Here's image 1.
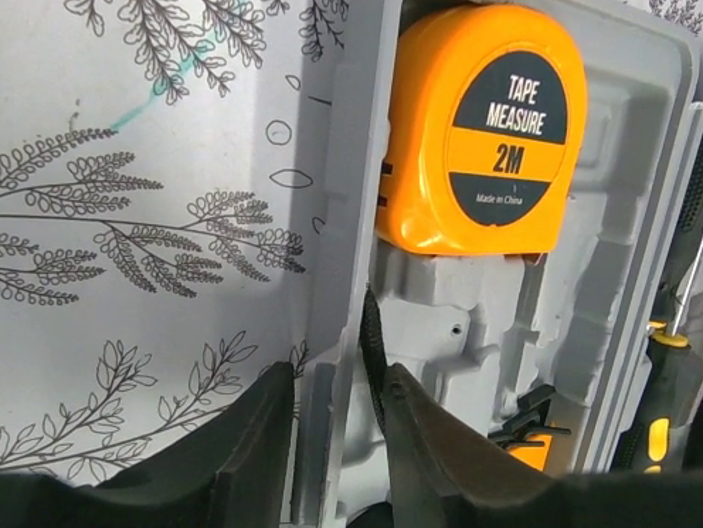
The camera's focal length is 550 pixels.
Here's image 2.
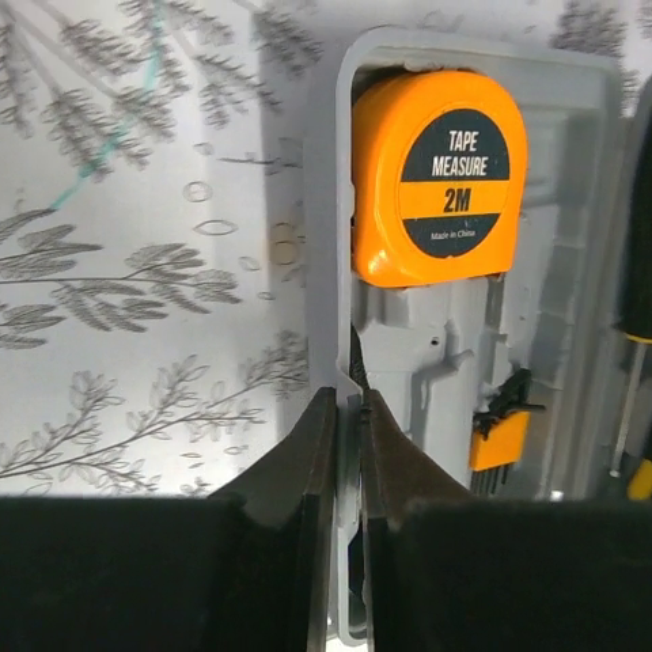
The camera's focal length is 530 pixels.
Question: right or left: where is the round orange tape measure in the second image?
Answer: right

